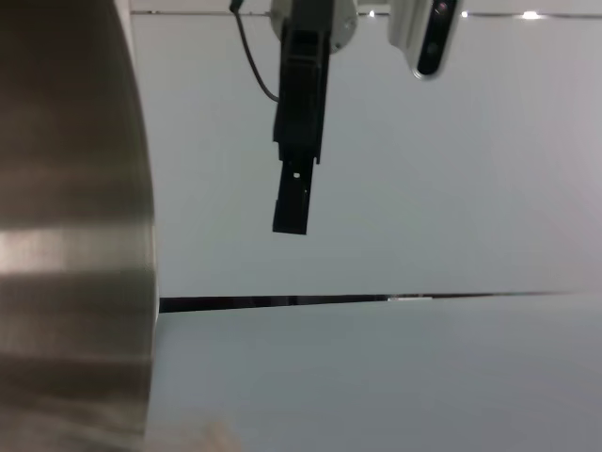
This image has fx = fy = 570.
- sensor-to-pixel column 574, row 262 distance: 88.3 centimetres
- distance from camera to pixel column 534, row 271: 88.7 centimetres
- pixel column 546, row 177 depth from viewpoint: 82.4 centimetres
- depth of pixel column 381, row 77: 75.5 centimetres
